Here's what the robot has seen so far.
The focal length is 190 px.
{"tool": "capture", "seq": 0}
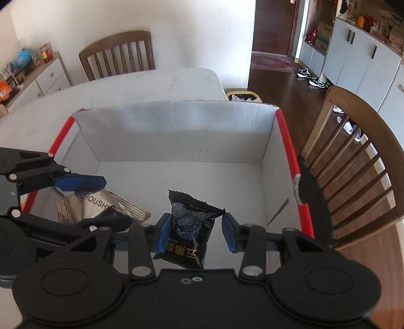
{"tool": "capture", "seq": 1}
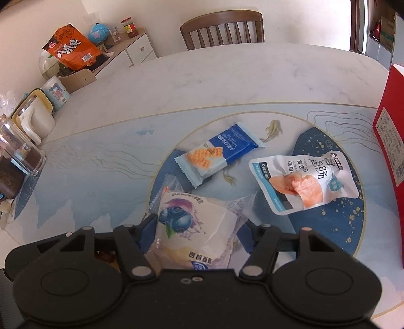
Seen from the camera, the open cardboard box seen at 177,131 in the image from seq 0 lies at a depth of 9.5 inches.
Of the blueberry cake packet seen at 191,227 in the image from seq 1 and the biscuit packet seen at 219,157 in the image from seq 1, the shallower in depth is the blueberry cake packet.
